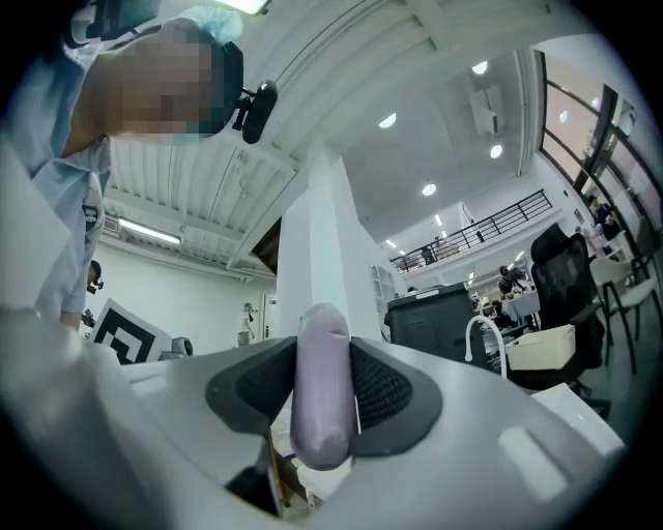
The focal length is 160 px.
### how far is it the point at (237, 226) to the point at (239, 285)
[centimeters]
About 192.2 cm.

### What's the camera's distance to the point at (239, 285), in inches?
About 145.0 in.

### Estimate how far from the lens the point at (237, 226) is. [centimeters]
About 240.2 cm.

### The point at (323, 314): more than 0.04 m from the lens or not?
Yep.

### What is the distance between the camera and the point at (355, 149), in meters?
About 3.667 m.

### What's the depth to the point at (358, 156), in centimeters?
About 384.5 cm.

